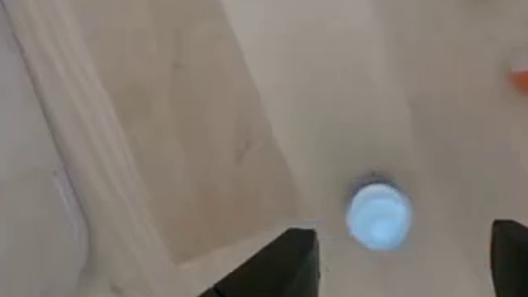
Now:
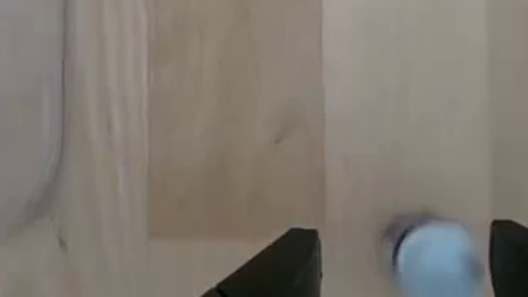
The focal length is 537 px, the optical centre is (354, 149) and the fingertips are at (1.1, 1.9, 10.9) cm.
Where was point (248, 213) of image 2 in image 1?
[240, 217]
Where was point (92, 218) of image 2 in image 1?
[129, 262]
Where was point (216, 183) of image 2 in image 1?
[208, 203]
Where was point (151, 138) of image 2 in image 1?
[146, 185]
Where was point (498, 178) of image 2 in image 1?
[421, 126]
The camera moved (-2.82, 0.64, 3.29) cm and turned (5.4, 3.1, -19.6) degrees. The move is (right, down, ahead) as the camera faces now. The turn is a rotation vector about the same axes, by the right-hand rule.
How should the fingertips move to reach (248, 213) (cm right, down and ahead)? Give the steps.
Match in image 1: (240, 217)
Lens distortion: small
Corrected for the turn = (240, 217) rotated by (-5.4, -3.1, 19.6) degrees = (183, 221)
Shift in x = 183 - 248 = -65 px
Pixels from centre = 183 - 354 = -171 px
Depth = (focal length * move right - pixels from centre * move ahead) / shift = (537 * (-2.82) - (-171) * 3.29) / (-65) = (-1514.34 - (-562.59)) / (-65) = -951.75 / (-65) = 14.6 cm
Right of the camera = (x - centre x) * depth / focal length = (248 - 354) * 14.6 / 537 = -2.9 cm
Down from the camera = (y - centre y) * depth / focal length = (213 - 149) * 14.6 / 537 = 1.7 cm
Offset = (right, down, depth) - fingertips = (-2.9, 1.7, 14.6) - (1.1, 1.9, 10.9) = (-4.0, -0.2, 3.7) cm
Between the fingers? no
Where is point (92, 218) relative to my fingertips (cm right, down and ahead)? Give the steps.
Match in image 1: (129, 262)
Lens distortion: small
Corrected for the turn = (129, 262) rotated by (-5.4, -3.1, 19.6) degrees = (55, 227)
Shift in x = 55 - 92 = -37 px
Pixels from centre = 55 - 354 = -299 px
Depth = (focal length * move right - pixels from centre * move ahead) / shift = (537 * (-2.82) - (-299) * 3.29) / (-37) = (-1514.34 - (-983.71)) / (-37) = -530.63 / (-37) = 14.3 cm
Right of the camera = (x - centre x) * depth / focal length = (92 - 354) * 14.3 / 537 = -7.0 cm
Down from the camera = (y - centre y) * depth / focal length = (218 - 149) * 14.3 / 537 = 1.8 cm
Offset = (right, down, depth) - fingertips = (-7.0, 1.8, 14.3) - (1.1, 1.9, 10.9) = (-8.1, -0.1, 3.4) cm
Between the fingers? no
